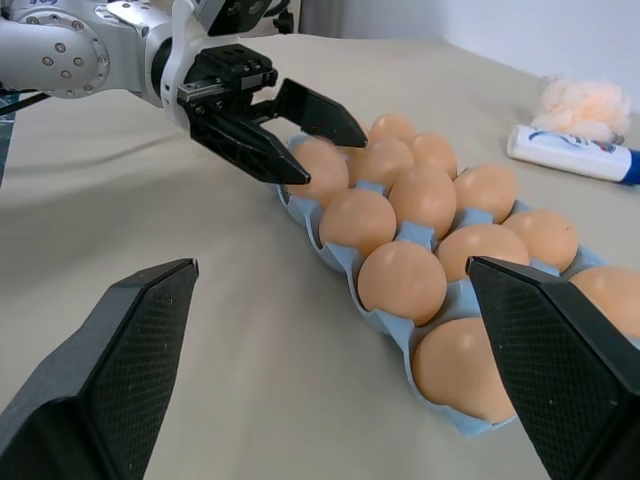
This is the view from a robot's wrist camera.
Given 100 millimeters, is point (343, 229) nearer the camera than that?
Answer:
No.
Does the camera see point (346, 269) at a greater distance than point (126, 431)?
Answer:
Yes.
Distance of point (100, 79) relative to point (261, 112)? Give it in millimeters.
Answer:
~109 millimeters.
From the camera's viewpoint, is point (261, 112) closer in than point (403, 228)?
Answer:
No.
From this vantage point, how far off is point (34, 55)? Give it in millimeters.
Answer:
~237 millimeters.
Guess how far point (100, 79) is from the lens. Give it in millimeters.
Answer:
~264 millimeters.
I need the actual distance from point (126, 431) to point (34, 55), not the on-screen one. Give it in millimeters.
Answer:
~262 millimeters.
